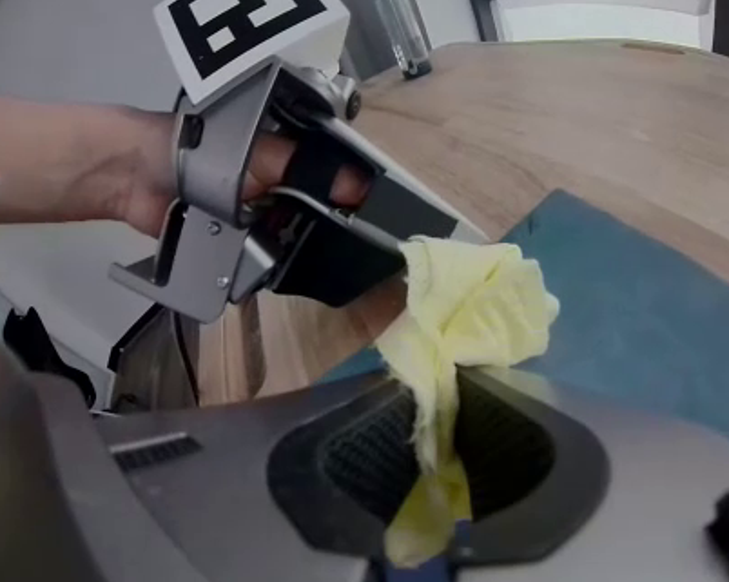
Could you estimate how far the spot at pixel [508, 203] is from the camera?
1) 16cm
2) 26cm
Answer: 1
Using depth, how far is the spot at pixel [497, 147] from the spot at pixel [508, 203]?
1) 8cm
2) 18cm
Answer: 1
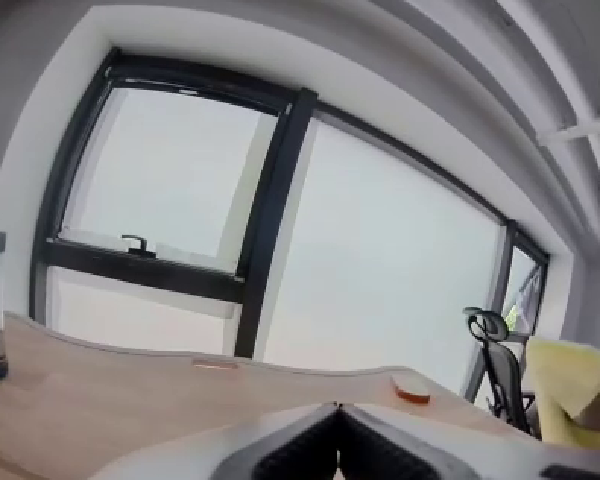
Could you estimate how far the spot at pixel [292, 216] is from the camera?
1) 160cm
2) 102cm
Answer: 2
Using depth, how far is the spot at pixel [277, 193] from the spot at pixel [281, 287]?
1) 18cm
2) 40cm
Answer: 2
